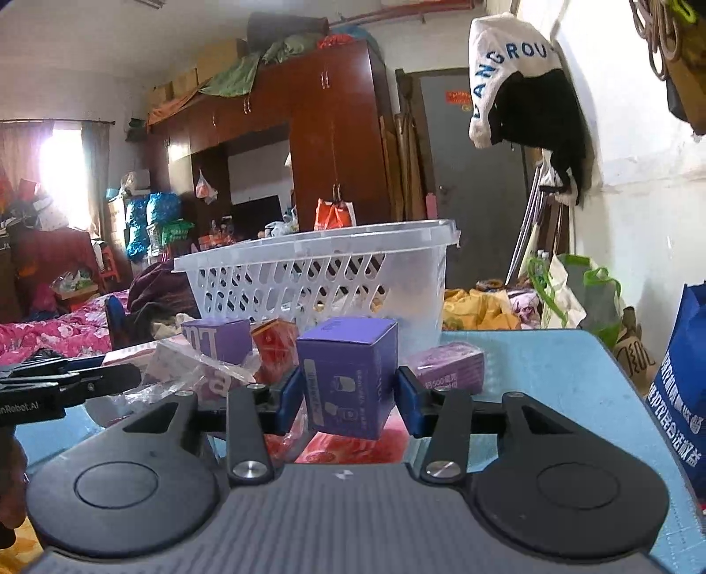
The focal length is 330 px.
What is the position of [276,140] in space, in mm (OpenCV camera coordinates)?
(-708, -1499, 2891)

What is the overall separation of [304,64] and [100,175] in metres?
2.56

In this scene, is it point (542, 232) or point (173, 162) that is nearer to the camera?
point (542, 232)

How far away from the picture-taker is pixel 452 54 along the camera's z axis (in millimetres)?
2262

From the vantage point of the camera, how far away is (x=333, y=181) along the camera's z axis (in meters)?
2.46

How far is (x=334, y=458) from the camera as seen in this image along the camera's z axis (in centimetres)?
14.2

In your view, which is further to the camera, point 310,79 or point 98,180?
point 98,180

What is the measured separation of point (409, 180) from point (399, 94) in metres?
0.87

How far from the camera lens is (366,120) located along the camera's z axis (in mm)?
2250

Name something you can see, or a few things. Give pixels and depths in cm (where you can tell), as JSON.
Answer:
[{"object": "red box", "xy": [276, 349], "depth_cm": 23.1}, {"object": "table", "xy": [552, 380], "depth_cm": 22.9}, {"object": "purple box", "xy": [349, 375], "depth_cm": 11.8}, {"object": "blue bag", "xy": [682, 389]}, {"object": "purple packet", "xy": [450, 367], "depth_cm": 22.5}]

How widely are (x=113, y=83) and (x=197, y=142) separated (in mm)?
1763

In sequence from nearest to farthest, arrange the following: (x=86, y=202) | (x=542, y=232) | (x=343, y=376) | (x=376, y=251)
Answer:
(x=343, y=376)
(x=376, y=251)
(x=542, y=232)
(x=86, y=202)

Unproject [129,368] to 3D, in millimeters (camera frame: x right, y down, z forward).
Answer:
(-138, 46, 171)

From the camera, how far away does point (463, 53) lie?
2.22m

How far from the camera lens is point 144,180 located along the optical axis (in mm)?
3041

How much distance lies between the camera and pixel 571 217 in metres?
1.20

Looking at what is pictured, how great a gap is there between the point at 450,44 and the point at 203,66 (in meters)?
2.46

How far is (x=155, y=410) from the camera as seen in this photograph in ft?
0.24
